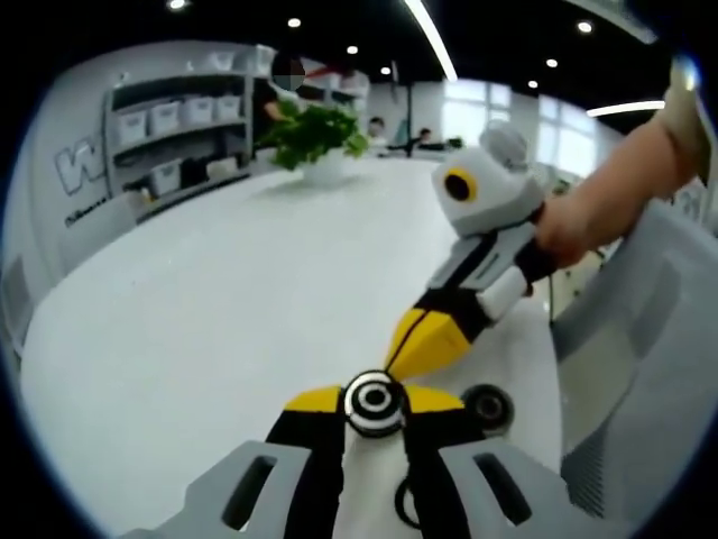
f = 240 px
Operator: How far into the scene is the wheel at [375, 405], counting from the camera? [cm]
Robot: Around 13.1 cm.
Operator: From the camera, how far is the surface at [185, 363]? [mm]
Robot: The depth is 165 mm.
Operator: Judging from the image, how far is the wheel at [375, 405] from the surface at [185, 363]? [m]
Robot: Just about 0.180 m.
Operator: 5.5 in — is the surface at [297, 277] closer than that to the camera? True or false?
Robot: false
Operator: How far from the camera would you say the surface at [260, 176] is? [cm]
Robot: About 107.7 cm.
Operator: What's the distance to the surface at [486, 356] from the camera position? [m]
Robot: The surface at [486, 356] sits about 0.181 m away.
